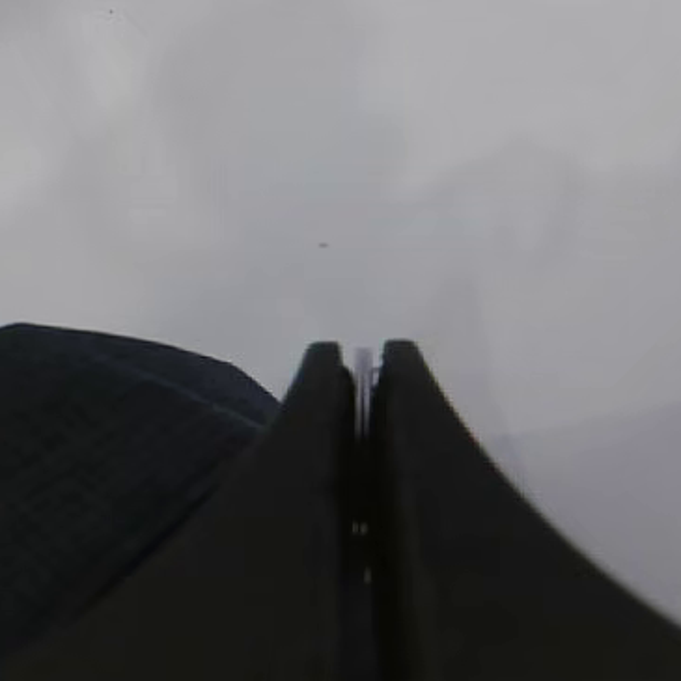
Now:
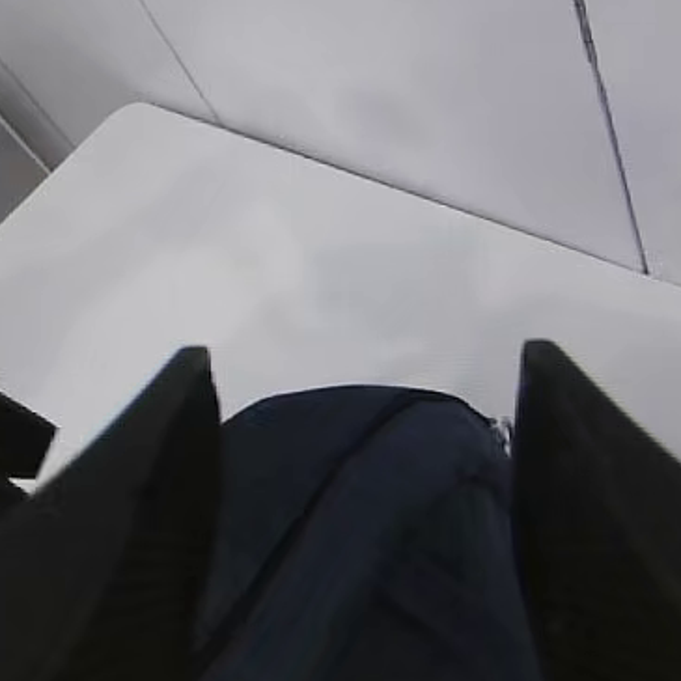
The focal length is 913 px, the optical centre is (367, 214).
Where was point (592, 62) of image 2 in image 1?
out of view
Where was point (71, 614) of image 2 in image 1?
on the gripper
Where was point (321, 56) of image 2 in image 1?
out of view
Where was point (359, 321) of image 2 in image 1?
[398, 64]
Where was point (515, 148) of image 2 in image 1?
out of view
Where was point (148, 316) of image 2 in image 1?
[56, 42]
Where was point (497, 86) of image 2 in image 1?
out of view
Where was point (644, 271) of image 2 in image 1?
out of view
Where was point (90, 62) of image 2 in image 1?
out of view
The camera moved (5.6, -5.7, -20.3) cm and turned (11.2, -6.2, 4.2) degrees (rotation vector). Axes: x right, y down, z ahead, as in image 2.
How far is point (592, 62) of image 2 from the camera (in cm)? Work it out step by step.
Same point in image 1: out of view, so can't triangulate
Estimated depth ≈ 40.6 cm
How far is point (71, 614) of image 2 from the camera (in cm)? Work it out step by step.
Same point in image 1: it moves with the camera, so can't triangulate
Estimated depth ≈ 6.6 cm
